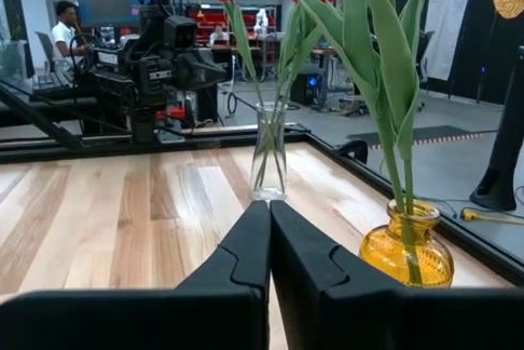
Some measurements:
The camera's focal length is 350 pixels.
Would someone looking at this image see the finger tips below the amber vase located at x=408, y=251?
no
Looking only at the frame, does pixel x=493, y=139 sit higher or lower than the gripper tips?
higher
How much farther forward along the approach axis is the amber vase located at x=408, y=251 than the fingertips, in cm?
10.4
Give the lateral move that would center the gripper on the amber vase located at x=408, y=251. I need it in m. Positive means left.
-0.107
